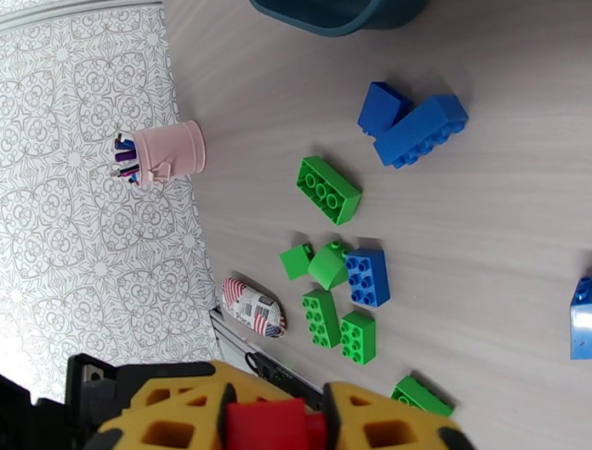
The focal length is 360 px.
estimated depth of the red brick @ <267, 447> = 6.9 centimetres
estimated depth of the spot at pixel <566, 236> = 16.9 centimetres
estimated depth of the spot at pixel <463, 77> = 20.0 centimetres
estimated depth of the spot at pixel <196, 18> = 47.1 centimetres
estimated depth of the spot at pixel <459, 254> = 24.3 centimetres
